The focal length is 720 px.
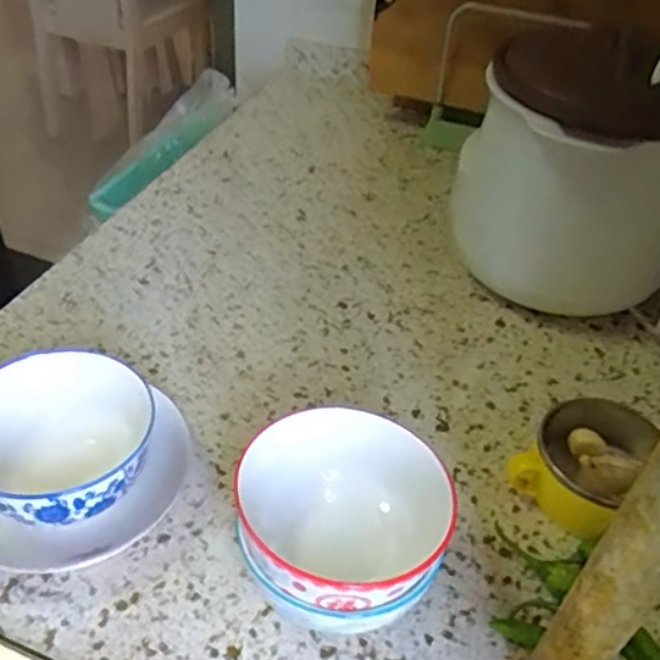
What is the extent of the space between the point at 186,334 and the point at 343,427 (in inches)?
9.19

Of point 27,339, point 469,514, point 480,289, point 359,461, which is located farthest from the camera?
point 480,289

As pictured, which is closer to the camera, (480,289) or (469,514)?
(469,514)

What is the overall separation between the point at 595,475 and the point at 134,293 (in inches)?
16.81

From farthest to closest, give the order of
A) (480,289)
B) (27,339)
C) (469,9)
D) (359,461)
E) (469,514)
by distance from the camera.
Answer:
(469,9) > (480,289) > (27,339) > (469,514) > (359,461)

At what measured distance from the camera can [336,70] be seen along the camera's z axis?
3.444 ft

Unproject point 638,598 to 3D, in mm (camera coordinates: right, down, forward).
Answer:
(130, 113, 303)

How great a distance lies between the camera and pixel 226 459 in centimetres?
53.4

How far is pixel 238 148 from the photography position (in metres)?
0.90

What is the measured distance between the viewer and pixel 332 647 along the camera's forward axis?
1.407 feet

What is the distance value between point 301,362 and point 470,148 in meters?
0.27

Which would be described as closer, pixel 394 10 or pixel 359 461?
pixel 359 461

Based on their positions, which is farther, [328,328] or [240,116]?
[240,116]

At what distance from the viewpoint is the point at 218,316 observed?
25.88 inches

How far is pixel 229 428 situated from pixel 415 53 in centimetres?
55.6

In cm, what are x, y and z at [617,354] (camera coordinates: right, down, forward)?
(25.8, 2.2, 65.1)

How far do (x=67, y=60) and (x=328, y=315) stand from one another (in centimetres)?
216.7

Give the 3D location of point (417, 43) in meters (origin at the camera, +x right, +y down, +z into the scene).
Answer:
(0.104, -0.342, 0.876)

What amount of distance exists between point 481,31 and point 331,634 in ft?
2.17

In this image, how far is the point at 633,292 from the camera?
2.311 feet

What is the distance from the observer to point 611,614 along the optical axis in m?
0.32

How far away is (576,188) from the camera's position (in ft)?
1.97

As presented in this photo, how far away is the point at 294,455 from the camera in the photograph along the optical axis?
0.46 metres
